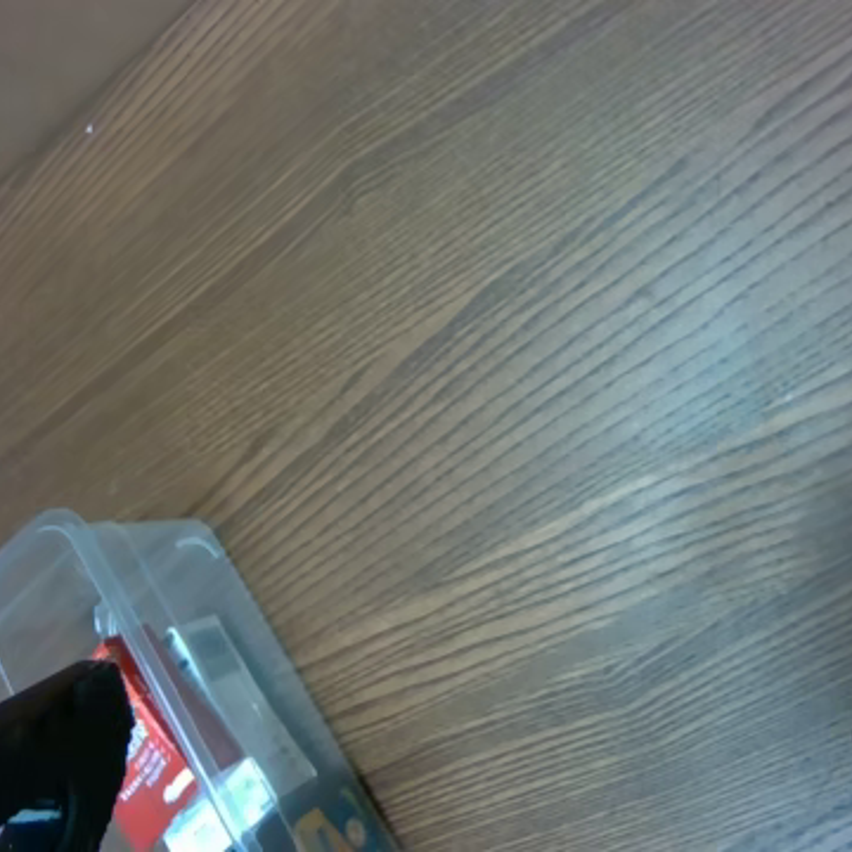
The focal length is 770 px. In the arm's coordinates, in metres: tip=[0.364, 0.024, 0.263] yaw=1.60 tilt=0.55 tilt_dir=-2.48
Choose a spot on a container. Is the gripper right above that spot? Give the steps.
Container: pixel (13, 616)
Going straight down, the gripper lands at: (691, 504)
Offset right in the image ≈ -0.374 m
Offset up in the image ≈ -0.076 m
Image right, in the arm's axes = (cos(yaw), sin(yaw)) = (cos(1.60), sin(1.60)) = (-0.029, 1.000)
Image up, in the arm's axes = (-sin(yaw), cos(yaw)) = (-1.000, -0.029)
Move = offset right × image right + offset up × image up = -0.374 × (-0.029, 1.000) + (-0.076) × (-1.000, -0.029) = (0.087, -0.372) m
New position = tip + move = (0.364, 0.024) + (0.087, -0.372) = (0.451, -0.348) m
Distance to move = √(0.087² + (-0.372)²) = 0.382 m
Lined up (within 0.02 m)? 0.382 ≥ 0.02, so no
